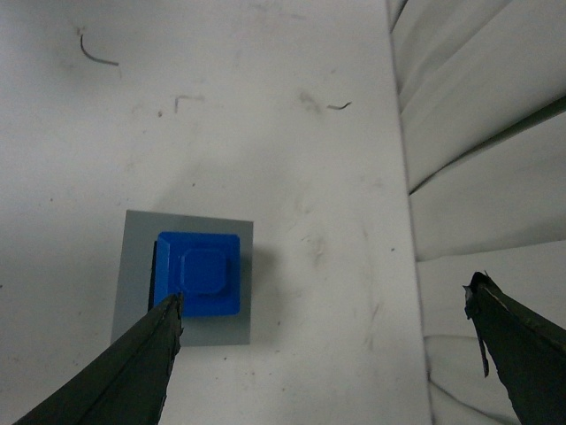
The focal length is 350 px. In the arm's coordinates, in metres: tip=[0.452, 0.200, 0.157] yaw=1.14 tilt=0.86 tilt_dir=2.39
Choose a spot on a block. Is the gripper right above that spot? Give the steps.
Block: at (199, 274)
Where the gripper would land: (230, 305)
Offset right in the image ≈ -0.020 m
Offset up in the image ≈ 0.014 m
Image right, in the arm's axes = (cos(yaw), sin(yaw)) = (cos(1.14), sin(1.14)) = (0.418, 0.909)
Image up, in the arm's axes = (-sin(yaw), cos(yaw)) = (-0.909, 0.418)
Move = offset right × image right + offset up × image up = -0.020 × (0.418, 0.909) + 0.014 × (-0.909, 0.418) = (-0.021, -0.012) m
Target = tip + move = (0.452, 0.200) + (-0.021, -0.012) = (0.431, 0.188) m
Distance to move = √((-0.021)² + (-0.012)²) = 0.024 m
Lined up (within 0.02 m)? 0.024 ≥ 0.02, so no
